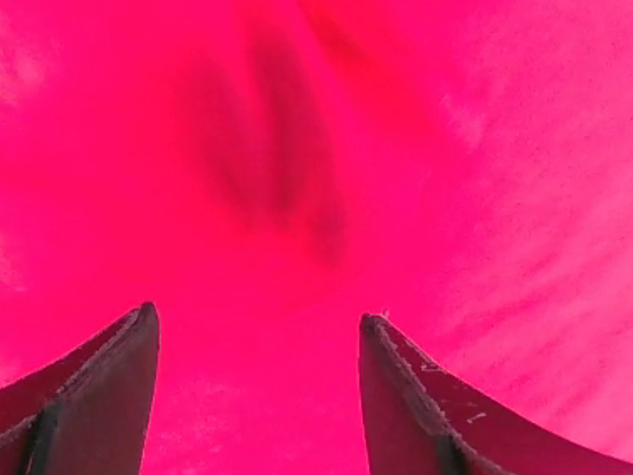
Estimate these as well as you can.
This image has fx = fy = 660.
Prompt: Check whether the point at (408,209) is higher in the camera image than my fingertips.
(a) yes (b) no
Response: a

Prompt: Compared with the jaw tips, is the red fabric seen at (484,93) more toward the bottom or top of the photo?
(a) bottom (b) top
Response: b

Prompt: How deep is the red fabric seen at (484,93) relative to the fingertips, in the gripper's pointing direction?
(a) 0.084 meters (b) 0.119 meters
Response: a

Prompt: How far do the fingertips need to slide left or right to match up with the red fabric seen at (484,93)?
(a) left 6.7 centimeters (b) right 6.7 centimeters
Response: b

